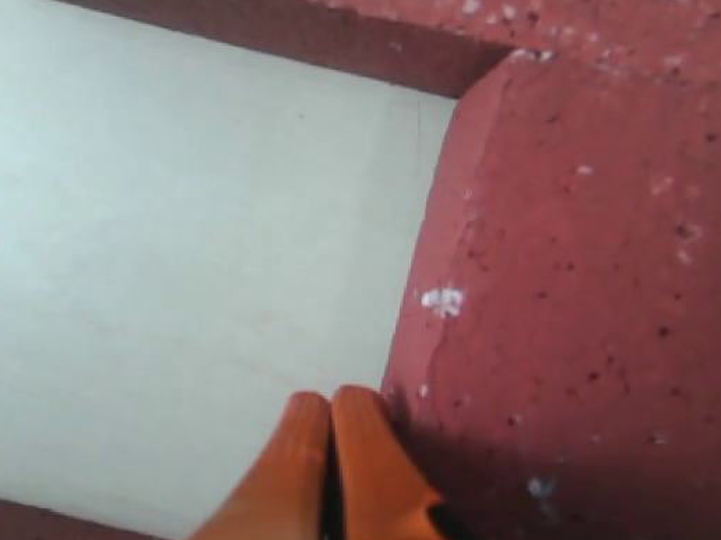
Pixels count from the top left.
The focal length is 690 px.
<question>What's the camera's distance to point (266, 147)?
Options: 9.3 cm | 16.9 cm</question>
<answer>16.9 cm</answer>
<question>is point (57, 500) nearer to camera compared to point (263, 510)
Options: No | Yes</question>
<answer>No</answer>
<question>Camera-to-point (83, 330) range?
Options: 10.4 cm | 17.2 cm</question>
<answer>17.2 cm</answer>
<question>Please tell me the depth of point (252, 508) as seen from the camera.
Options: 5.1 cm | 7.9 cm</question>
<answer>7.9 cm</answer>
